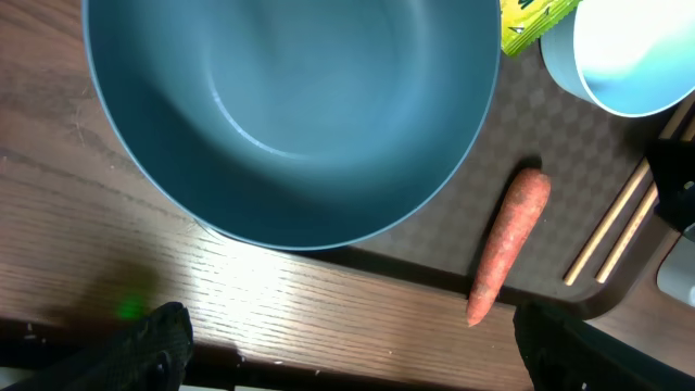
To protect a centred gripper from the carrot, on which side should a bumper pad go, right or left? right
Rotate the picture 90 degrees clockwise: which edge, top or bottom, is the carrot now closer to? bottom
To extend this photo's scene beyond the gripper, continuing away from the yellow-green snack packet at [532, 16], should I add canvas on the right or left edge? left
